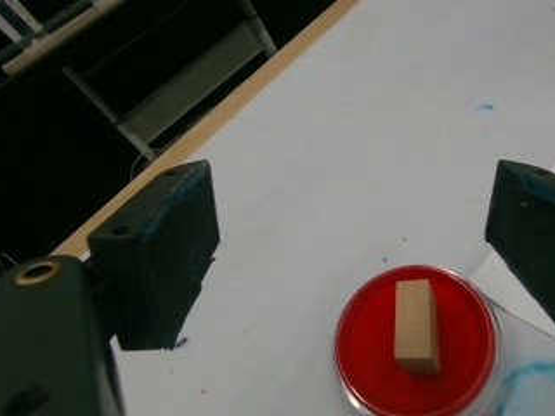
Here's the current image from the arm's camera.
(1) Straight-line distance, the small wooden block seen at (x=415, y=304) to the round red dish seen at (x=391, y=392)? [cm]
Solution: Approximately 4.1 cm.
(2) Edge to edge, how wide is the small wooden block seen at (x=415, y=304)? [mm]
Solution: Approximately 17 mm.
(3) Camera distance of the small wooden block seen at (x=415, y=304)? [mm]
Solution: Approximately 163 mm.
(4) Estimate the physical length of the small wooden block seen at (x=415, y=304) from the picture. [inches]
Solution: Approximately 1.5 in.
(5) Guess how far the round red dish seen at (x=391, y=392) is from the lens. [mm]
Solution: Approximately 166 mm.
